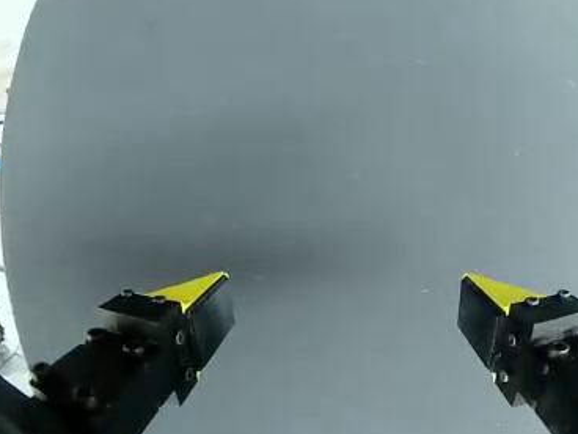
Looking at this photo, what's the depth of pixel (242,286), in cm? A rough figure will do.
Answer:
23cm.
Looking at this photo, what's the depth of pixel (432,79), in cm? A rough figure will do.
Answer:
23cm.
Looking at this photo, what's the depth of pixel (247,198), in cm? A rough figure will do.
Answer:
23cm.
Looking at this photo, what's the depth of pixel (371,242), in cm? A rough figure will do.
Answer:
23cm.
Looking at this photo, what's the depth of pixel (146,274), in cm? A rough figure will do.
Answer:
24cm.
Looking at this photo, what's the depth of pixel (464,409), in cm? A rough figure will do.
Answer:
22cm.
